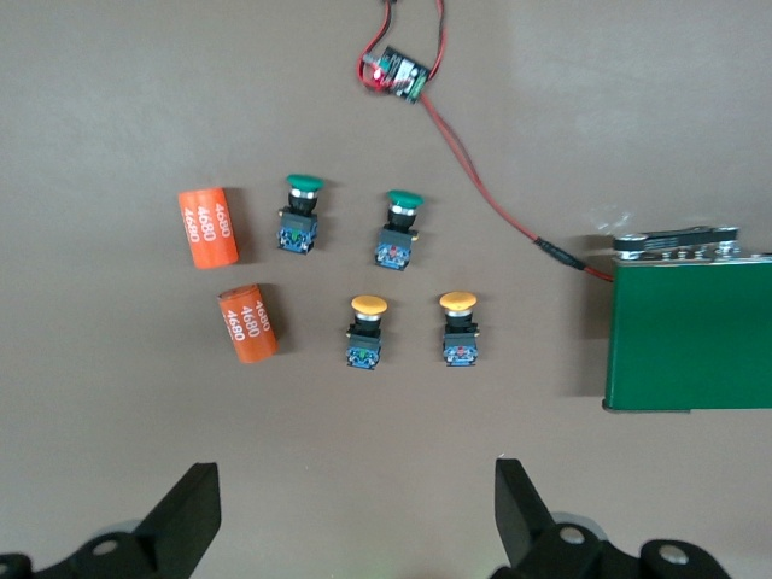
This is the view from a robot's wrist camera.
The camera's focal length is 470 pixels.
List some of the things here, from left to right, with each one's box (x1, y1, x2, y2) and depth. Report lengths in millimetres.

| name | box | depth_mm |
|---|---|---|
| orange cylinder | [179, 188, 239, 269] | 480 |
| orange cylinder | [218, 283, 277, 363] | 511 |
| green push button | [287, 174, 324, 192] | 471 |
| yellow push button | [351, 296, 387, 316] | 510 |
| small circuit board | [374, 47, 429, 104] | 454 |
| green push button | [388, 189, 425, 209] | 468 |
| yellow push button | [439, 292, 476, 312] | 498 |
| green metal box | [604, 255, 772, 411] | 441 |

